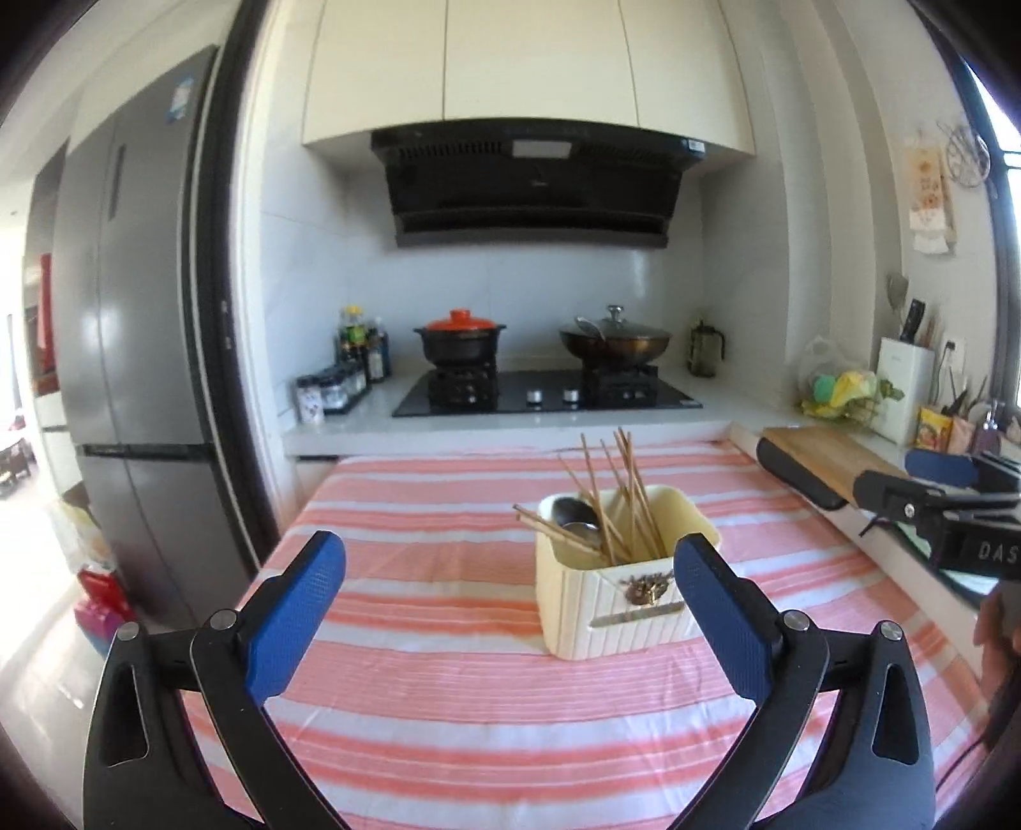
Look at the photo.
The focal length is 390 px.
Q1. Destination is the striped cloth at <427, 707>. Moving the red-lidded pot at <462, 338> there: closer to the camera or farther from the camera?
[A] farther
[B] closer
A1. B

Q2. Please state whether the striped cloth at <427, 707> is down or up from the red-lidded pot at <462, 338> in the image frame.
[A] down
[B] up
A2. A

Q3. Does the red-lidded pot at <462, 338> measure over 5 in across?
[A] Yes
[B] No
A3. A

